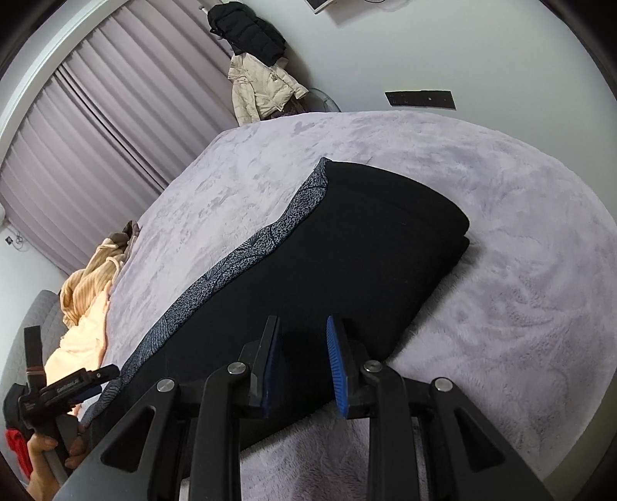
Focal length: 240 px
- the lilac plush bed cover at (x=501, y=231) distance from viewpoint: 9.6 centimeters
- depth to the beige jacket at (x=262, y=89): 138.5 centimeters
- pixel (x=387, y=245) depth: 12.6 centimeters
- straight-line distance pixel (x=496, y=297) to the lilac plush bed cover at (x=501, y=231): 4.1 centimeters
